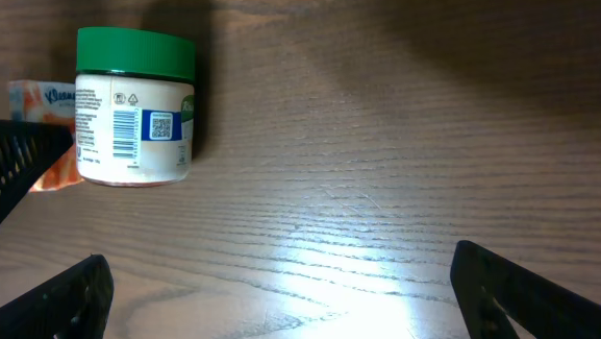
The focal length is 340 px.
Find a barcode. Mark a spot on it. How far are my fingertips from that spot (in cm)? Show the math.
Where the fingertips would meet: at (272, 278), depth ≈ 9.5 cm
Barcode: at (126, 118), depth ≈ 17.7 cm
Forward = object depth - fingertip depth = 17.7 - 9.5 = 8.2 cm
Right of the fingertips ≈ -7.7 cm
Down from the fingertips ≈ -5.3 cm
Distance = √(forward² + right² + down²) = √(8.2² + (-7.7)² + (-5.3)²) = 12.4 cm
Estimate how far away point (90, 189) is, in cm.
27.7
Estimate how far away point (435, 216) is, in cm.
18.5
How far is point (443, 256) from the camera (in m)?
0.19
